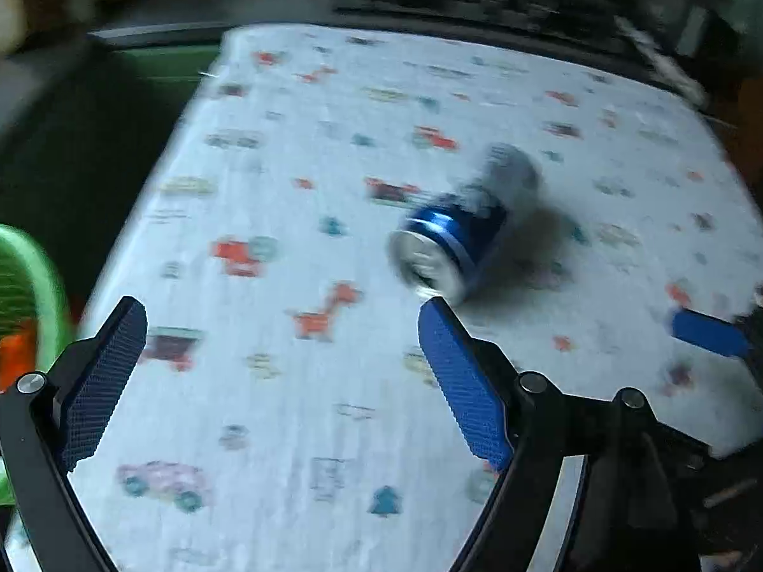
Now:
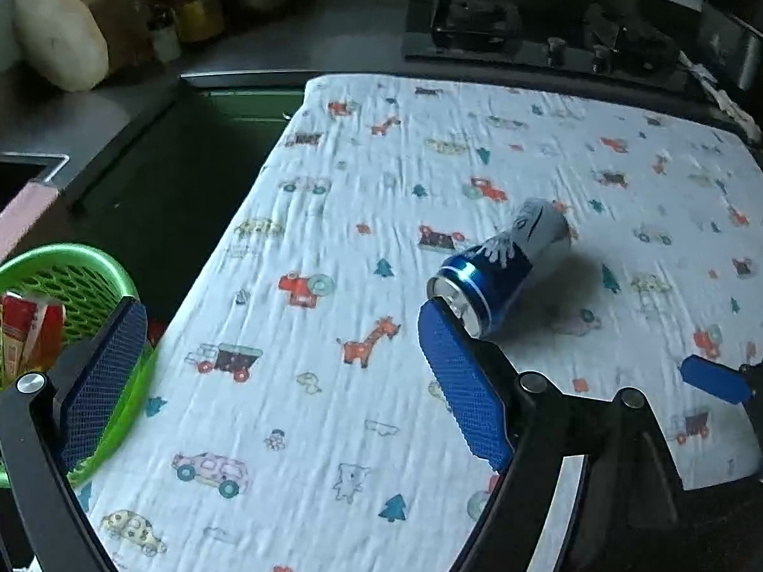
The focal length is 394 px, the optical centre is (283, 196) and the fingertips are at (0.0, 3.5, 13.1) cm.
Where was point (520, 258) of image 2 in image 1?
[498, 208]
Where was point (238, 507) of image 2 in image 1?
[205, 521]
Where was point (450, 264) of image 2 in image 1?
[417, 217]
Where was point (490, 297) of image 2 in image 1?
[470, 249]
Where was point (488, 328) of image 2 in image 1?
[468, 283]
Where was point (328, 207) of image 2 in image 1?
[261, 161]
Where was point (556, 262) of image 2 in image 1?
[525, 212]
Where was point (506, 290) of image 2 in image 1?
[482, 242]
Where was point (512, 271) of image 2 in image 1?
[491, 221]
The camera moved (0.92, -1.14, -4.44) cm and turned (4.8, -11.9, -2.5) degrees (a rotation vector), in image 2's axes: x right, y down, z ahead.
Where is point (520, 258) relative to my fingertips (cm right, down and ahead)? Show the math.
Same point in image 1: (498, 208)
Lens distortion: too large to triangulate
Depth by eye ≈ 21.4 cm
Right of the camera ≈ 14.9 cm
Down from the camera ≈ 4.0 cm
Offset = (right, down, depth) - fingertips = (14.9, 4.0, 21.4) - (0.0, 3.5, 13.1) = (14.9, 0.5, 8.3) cm
If I closed now, would that point be between the fingertips? no
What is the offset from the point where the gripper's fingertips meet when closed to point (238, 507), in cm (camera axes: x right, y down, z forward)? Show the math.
Same point in image 1: (205, 521)
Lens distortion: large, but it mostly cancels out here
Without the rotation = (205, 521) rotated by (-4.8, 11.9, 2.5) degrees = (270, 570)
Shift in y = 570 - 507 = 63 px
Pixels from centre = 570 - 196 = 374 px
Depth = (focal length × move down - pixels from centre × move ahead) / shift = (394 × (-1.14) - 374 × (-4.44)) / 63 = (-449.16 - (-1660.56)) / 63 = 1211.4 / 63 = 19.2 cm
Right of the camera ≈ -2.9 cm
Down from the camera ≈ 19.9 cm
Offset = (right, down, depth) - fingertips = (-2.9, 19.9, 19.2) - (0.0, 3.5, 13.1) = (-2.9, 16.4, 6.1) cm
If I closed now, would that point be between the fingertips? no
